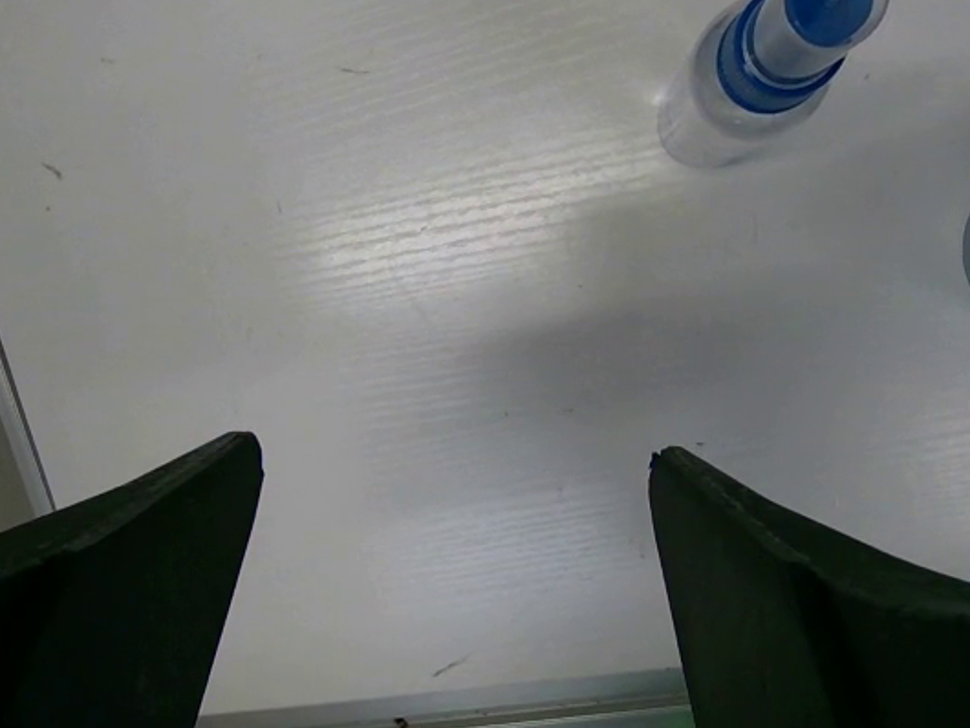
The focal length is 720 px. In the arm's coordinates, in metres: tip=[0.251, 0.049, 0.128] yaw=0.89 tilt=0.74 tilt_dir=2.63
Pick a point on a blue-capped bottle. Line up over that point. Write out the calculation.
Blue-capped bottle: at (762, 66)
Where the gripper would land: (514, 371)
Error right in the image ≈ 0.059 m
Error up in the image ≈ 0.076 m
Image right, in the arm's axes = (cos(yaw), sin(yaw)) = (cos(0.89), sin(0.89)) = (0.629, 0.777)
Image up, in the arm's axes = (-sin(yaw), cos(yaw)) = (-0.777, 0.629)
Move = error right × image right + error up × image up = 0.059 × (0.629, 0.777) + 0.076 × (-0.777, 0.629) = (-0.022, 0.094) m
Target = tip + move = (0.251, 0.049) + (-0.022, 0.094) = (0.229, 0.143) m
Distance to move = √((-0.022)² + 0.094²) = 0.097 m
Already lined up (within 0.02 m)? 0.097 ≥ 0.02, so no
